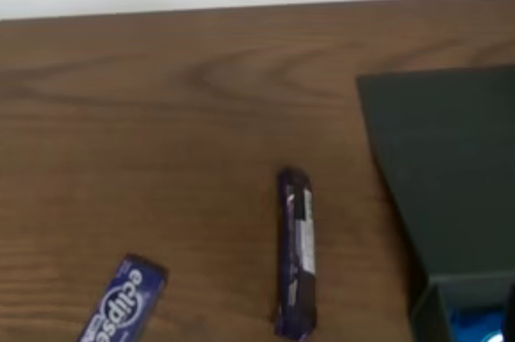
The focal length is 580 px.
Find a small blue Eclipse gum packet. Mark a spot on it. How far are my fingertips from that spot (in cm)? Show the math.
Where the fingertips would meet: pixel (229, 291), depth ~ 9.5 cm
Small blue Eclipse gum packet: pixel (109, 337), depth ~ 42.7 cm
Ahead = object depth - fingertip depth = 42.7 - 9.5 = 33.2 cm
Right of the fingertips ~ -9.2 cm
Down from the fingertips ~ 15.2 cm
Distance = sqrt(ahead**2 + right**2 + down**2) = sqrt(33.2**2 + (-9.2)**2 + 15.2**2) = 37.7 cm
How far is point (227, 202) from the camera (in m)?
0.517
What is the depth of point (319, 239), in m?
0.490
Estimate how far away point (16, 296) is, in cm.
47.3
